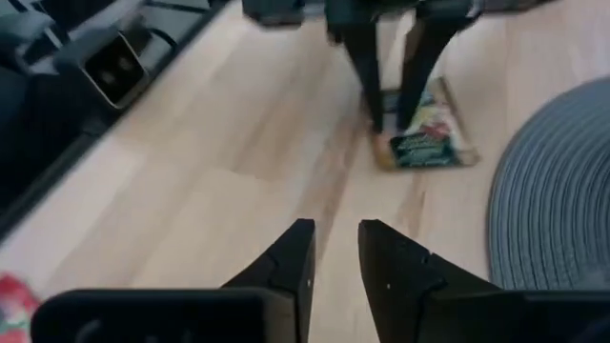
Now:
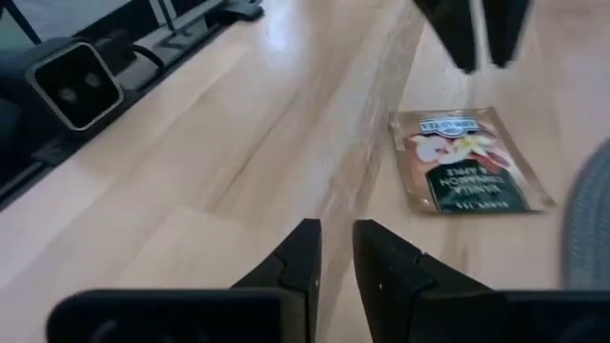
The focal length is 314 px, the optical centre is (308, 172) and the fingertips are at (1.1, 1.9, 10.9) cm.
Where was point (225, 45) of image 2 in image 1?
[227, 24]
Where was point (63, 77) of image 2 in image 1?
[102, 62]
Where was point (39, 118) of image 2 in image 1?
[85, 98]
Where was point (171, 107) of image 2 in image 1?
[186, 84]
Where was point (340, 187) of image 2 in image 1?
[333, 148]
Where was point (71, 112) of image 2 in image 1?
[110, 92]
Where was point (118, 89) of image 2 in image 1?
[144, 70]
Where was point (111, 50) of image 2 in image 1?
[133, 33]
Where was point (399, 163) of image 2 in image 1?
[370, 133]
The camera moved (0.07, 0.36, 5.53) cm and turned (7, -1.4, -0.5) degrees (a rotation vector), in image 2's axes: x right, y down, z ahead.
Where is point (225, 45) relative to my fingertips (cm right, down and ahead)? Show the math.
Same point in image 1: (227, 24)
Lens distortion: small
Without the rotation = (227, 24) rotated by (-7, 1.4, 0.5) degrees = (240, 69)
Disparity in y = 69 - 45 = 24 px
Pixels from centre = 69 - 172 = -103 px
Depth = (focal length * move down - pixels from centre * move ahead) / disparity = (314 * 0.36 - (-103) * 5.53) / 24 = (113.04 - (-569.59)) / 24 = 682.63 / 24 = 28.4 cm
Right of the camera = (x - centre x) * depth / focal length = (225 - 308) * 28.4 / 314 = -7.5 cm
Down from the camera = (y - centre y) * depth / focal length = (45 - 172) * 28.4 / 314 = -11.5 cm
From the fingertips = (right, down, depth) - fingertips = (-7.5, -11.5, 28.4) - (1.1, 1.9, 10.9) = (-8.6, -13.4, 17.5) cm
Between the fingers? no
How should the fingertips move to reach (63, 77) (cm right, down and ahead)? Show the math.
Same point in image 1: (102, 62)
Lens distortion: small
Without the rotation = (102, 62) rotated by (-7, 1.4, 0.5) degrees = (120, 103)
Disparity in x = 120 - 63 = 57 px
Pixels from centre = 120 - 308 = -188 px
Depth = (focal length * move right - pixels from centre * move ahead) / disparity = (314 * 0.07 - (-188) * 5.53) / 57 = (21.98 - (-1039.64)) / 57 = 1061.62 / 57 = 18.6 cm
Right of the camera ~ -14.7 cm
Down from the camera ~ -5.7 cm
From the fingertips = (right, down, depth) - fingertips = (-14.7, -5.7, 18.6) - (1.1, 1.9, 10.9) = (-15.8, -7.6, 7.7) cm
Between the fingers? no
